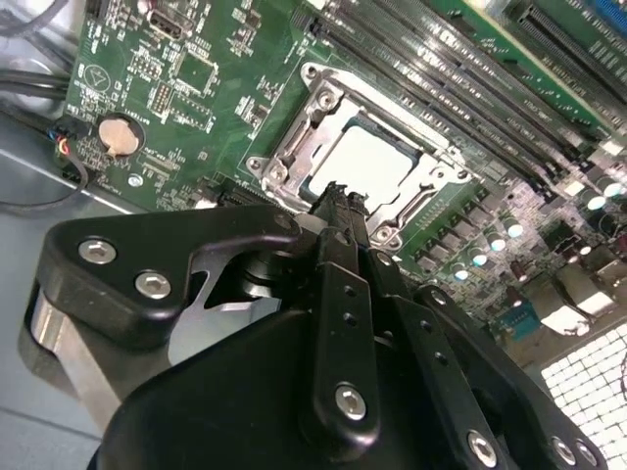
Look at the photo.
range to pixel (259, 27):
16.8 cm
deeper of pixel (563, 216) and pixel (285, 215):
pixel (563, 216)
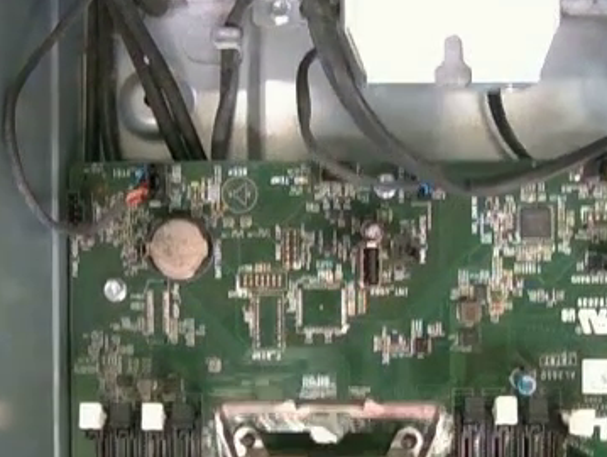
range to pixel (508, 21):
15.0 cm
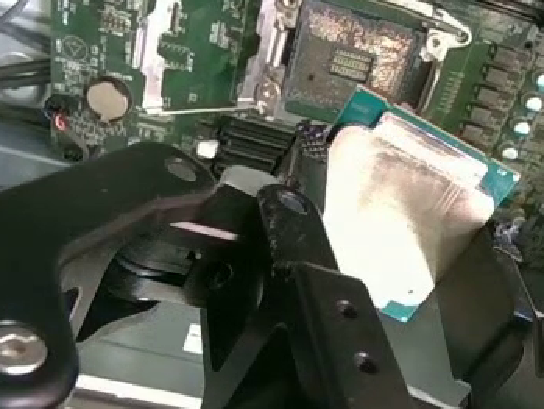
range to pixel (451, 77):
30.0 cm
